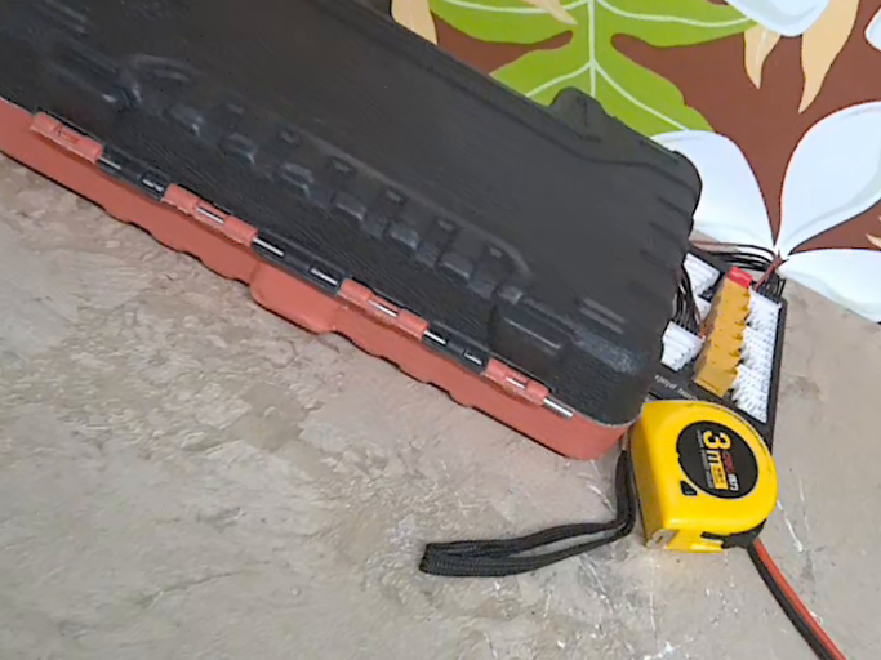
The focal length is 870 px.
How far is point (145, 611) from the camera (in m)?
0.24
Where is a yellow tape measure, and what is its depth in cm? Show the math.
Pixel: (706, 482)
Endpoints: (701, 401), (701, 551)
Size in the image = 551 - 401 = 150 px
True size ≈ 5.9 cm
Distance from the camera = focal length · true size / size in the image = 870 · 5.9 / 150 = 34.2 cm
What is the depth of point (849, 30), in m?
0.50
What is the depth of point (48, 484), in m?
0.25
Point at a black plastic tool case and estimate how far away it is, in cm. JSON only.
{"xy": [216, 47], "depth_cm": 32.7}
